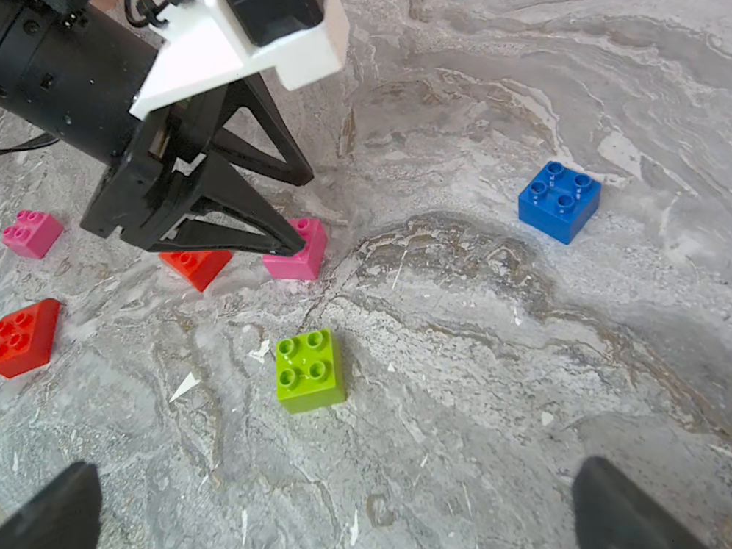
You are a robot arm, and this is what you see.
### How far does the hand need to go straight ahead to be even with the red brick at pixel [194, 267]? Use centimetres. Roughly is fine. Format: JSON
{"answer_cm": 22}

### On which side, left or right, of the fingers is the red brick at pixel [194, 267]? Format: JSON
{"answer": "left"}

